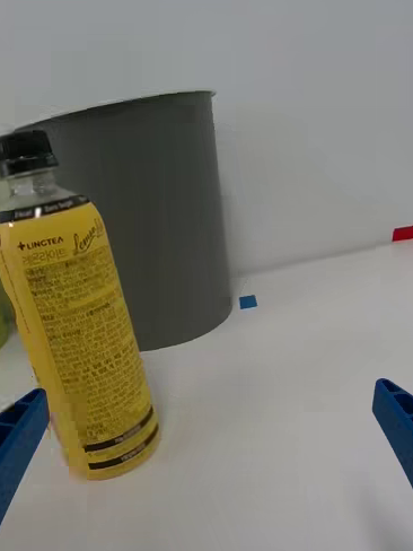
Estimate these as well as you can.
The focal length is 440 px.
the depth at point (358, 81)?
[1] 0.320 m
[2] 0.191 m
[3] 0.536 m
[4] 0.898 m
3
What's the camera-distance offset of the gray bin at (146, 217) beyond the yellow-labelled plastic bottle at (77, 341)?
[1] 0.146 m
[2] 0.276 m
1
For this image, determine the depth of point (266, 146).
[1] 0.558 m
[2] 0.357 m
1
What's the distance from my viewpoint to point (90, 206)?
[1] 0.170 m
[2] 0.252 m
2
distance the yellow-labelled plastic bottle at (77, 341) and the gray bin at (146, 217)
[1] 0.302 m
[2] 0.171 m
2
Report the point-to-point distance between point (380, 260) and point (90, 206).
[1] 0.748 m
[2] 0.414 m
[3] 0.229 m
2
